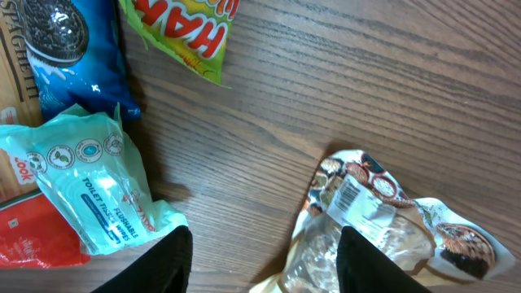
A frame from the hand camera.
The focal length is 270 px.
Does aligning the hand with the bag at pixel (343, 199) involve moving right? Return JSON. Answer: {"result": true}
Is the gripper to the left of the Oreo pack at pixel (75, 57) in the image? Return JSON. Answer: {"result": false}
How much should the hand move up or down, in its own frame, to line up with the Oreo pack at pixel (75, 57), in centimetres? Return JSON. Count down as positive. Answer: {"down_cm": -5.3}
